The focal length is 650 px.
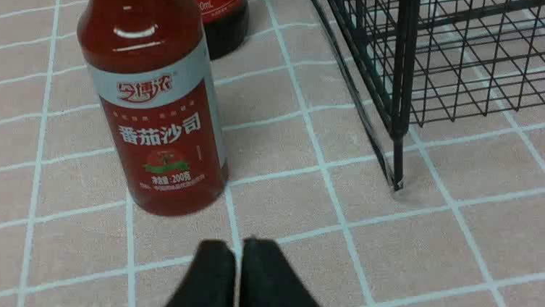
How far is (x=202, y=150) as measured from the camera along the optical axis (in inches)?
11.34

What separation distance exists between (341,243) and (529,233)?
7.8cm

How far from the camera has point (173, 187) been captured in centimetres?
29.3

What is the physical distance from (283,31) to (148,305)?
20.3 centimetres

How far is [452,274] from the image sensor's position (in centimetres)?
27.5

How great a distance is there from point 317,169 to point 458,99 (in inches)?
3.48

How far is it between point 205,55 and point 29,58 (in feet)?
0.628

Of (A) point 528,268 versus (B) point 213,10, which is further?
(B) point 213,10

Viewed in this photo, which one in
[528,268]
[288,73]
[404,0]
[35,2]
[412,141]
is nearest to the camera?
[404,0]

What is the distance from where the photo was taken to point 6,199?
12.64 inches

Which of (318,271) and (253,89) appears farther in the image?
(253,89)

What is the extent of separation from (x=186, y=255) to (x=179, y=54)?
0.093 meters

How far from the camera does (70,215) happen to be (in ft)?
1.021

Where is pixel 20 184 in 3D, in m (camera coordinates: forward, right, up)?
(0.329, -0.129, -0.016)

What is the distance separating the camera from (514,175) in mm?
310

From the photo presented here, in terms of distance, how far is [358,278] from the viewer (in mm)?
276

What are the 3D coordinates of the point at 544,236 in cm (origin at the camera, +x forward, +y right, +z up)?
(28.5, 11.3, -3.4)

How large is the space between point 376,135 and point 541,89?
9.2cm

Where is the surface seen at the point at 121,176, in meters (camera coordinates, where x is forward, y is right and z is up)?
(0.327, -0.076, -0.012)

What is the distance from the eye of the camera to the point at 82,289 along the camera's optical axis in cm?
28.0

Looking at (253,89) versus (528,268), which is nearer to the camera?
(528,268)

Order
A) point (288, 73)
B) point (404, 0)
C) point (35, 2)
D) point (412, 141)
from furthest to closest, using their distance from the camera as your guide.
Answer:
point (35, 2) > point (288, 73) > point (412, 141) > point (404, 0)

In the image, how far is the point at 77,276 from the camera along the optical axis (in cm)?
28.5
